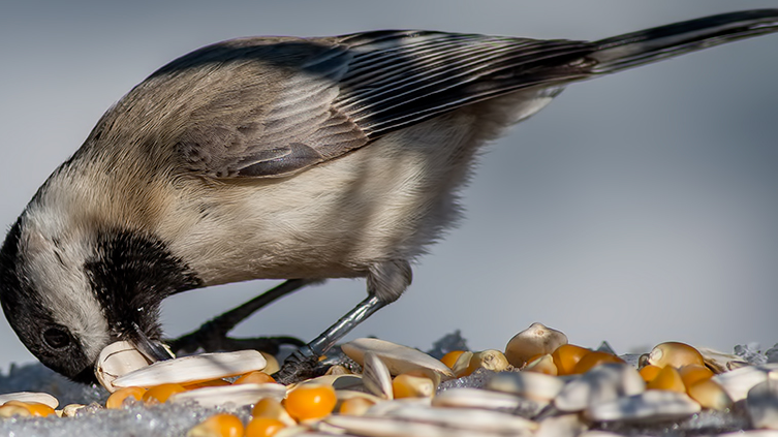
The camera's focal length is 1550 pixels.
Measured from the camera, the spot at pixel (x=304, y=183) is 9.3 in away.
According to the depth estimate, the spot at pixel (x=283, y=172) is 9.2 in from the camera.
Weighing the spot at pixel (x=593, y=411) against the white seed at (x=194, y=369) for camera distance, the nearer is the spot at pixel (x=593, y=411).
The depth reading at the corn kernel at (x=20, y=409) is 8.1 in.
